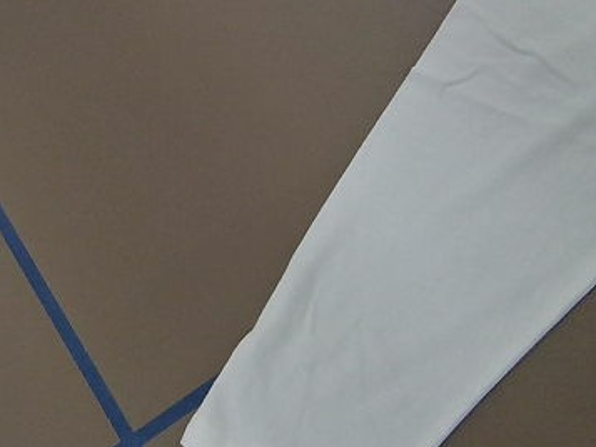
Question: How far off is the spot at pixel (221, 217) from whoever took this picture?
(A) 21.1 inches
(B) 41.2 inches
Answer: (A)

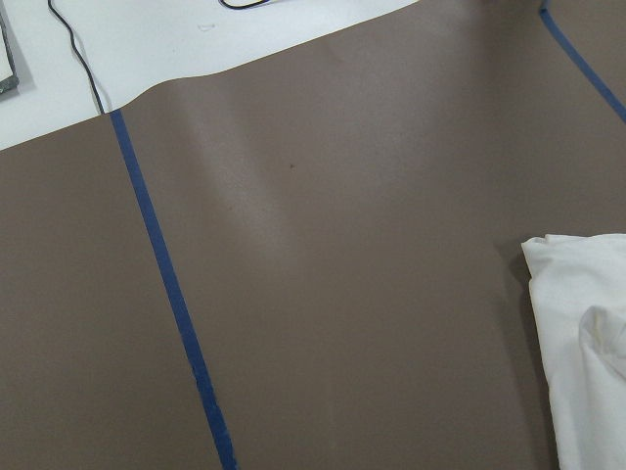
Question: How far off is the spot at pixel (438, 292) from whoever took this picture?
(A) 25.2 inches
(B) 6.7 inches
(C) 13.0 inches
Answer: (C)

